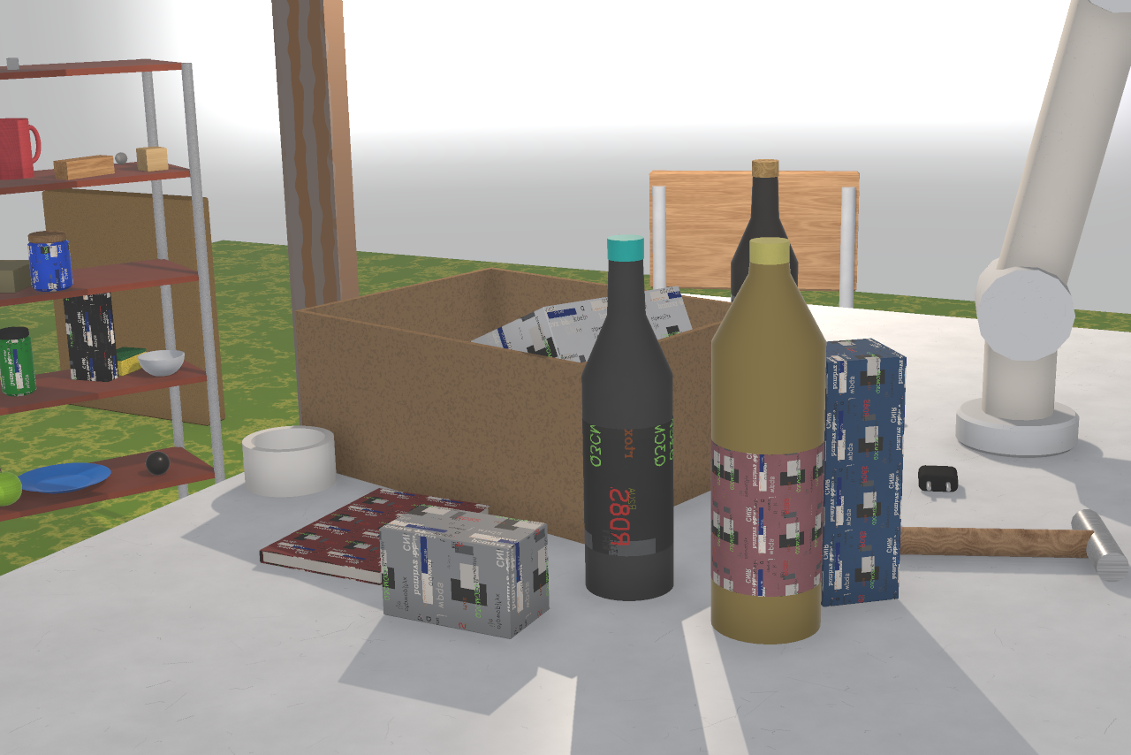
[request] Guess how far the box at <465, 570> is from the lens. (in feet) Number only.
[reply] 4.1
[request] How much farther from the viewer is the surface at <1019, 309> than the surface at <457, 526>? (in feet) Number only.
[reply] 1.2
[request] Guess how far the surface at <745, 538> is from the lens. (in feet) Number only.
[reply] 4.0
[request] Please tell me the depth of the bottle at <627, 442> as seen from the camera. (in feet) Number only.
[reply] 4.2
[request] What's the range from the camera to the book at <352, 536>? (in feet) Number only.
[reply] 4.8
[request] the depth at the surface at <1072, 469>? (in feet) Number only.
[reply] 5.4
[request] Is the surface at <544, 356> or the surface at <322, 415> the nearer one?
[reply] surface at <544, 356>
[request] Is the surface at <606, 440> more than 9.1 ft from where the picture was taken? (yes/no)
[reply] No
